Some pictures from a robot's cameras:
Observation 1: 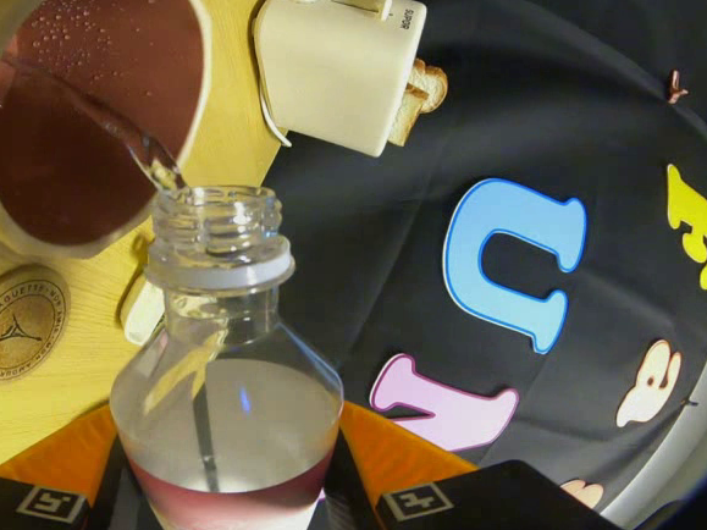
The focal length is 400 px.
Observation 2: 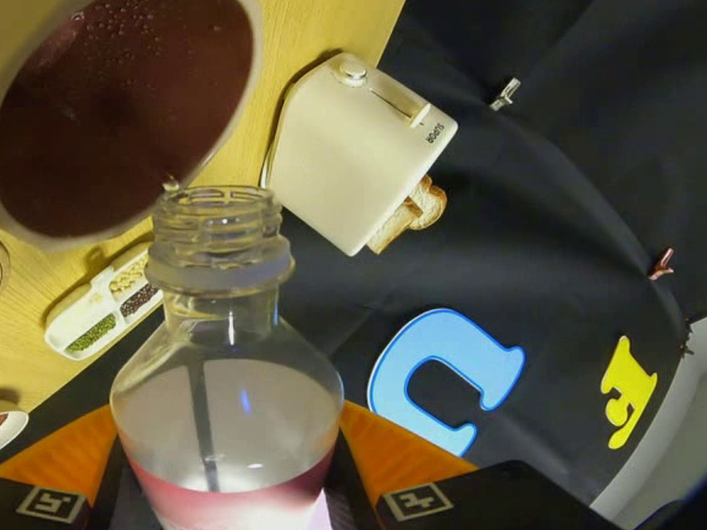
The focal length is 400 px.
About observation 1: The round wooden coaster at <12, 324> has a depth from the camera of 18 cm.
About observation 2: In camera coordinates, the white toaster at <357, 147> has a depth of 36 cm.
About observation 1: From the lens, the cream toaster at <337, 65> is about 33 cm away.
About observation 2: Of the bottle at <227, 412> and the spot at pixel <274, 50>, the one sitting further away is the spot at pixel <274, 50>.
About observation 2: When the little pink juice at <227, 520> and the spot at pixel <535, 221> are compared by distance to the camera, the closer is the little pink juice at <227, 520>.
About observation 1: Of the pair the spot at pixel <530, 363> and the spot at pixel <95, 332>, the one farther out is the spot at pixel <530, 363>.
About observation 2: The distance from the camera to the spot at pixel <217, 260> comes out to 8 cm.
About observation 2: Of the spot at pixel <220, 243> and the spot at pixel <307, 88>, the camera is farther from the spot at pixel <307, 88>.
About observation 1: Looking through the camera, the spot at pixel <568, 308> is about 70 cm away.
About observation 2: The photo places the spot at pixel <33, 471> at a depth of 7 cm.
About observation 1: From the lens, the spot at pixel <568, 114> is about 76 cm away.
